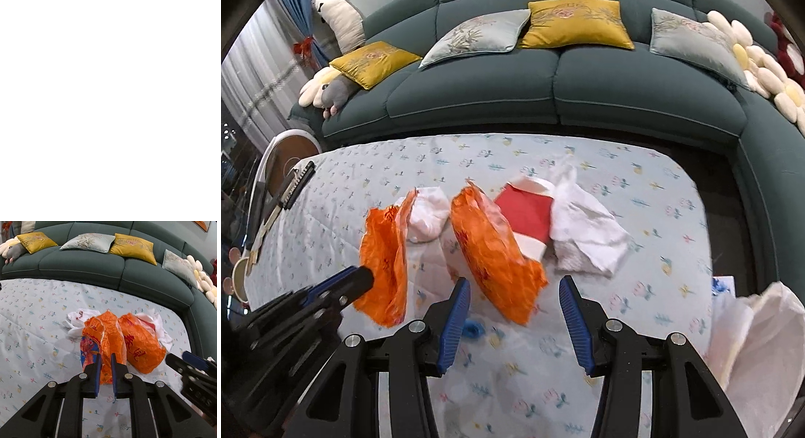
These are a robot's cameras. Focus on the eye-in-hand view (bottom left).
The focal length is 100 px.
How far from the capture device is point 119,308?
1.020ft

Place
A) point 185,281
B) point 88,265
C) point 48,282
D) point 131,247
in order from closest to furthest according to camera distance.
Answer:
point 48,282 → point 88,265 → point 131,247 → point 185,281

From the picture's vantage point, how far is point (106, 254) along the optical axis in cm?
66.3

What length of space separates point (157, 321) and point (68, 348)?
0.777 feet

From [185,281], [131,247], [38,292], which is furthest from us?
[185,281]

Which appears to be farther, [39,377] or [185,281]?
[185,281]

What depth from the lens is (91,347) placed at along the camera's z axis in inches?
5.63

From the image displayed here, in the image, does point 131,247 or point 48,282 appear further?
point 131,247

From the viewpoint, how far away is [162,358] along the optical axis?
0.604ft

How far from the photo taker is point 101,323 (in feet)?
0.476

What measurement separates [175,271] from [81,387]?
1.082 metres

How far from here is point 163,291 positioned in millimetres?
674

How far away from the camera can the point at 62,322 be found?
250mm

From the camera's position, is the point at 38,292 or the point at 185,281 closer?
the point at 38,292

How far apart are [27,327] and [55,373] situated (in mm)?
152

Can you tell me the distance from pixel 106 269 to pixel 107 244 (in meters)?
0.305

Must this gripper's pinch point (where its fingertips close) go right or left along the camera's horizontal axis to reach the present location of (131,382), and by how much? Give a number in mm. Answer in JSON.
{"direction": "right", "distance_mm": 21}

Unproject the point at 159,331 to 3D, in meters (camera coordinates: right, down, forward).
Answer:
(0.128, 0.006, 0.235)

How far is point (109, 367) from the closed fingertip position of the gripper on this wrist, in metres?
0.016

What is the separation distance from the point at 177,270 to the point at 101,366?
1056mm

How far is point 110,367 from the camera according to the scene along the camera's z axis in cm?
12.8

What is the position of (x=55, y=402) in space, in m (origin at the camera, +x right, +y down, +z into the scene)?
(-0.038, 0.054, 0.055)

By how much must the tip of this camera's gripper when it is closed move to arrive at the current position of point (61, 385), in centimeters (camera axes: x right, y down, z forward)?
(-3.5, 1.3, -6.0)

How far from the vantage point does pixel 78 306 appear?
0.287 meters

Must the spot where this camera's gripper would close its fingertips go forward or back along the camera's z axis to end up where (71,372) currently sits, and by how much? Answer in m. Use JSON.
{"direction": "forward", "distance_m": 0.061}

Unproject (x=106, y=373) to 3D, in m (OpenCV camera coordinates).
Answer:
(-0.002, 0.060, 0.132)

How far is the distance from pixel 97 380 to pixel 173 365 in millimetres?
106
